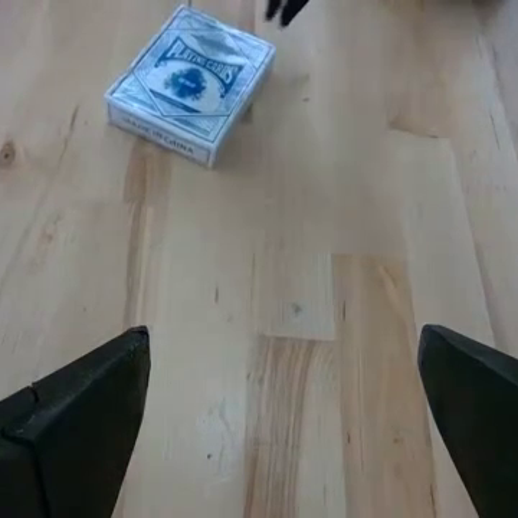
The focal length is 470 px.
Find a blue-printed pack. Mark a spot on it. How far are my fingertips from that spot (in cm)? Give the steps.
Where the fingertips would meet: at (289, 344), depth ≈ 11.0 cm
Blue-printed pack: at (179, 98), depth ≈ 25.0 cm
Ahead = object depth − fingertip depth = 25.0 − 11.0 = 14.0 cm
Right of the fingertips ≈ -4.6 cm
Down from the fingertips ≈ -10.7 cm
Total distance = √(ahead² + right² + down²) = √(14.0² + (-4.6)² + (-10.7)²) = 18.2 cm
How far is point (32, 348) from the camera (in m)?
0.200
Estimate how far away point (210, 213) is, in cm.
24.5
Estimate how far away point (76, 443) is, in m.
0.070
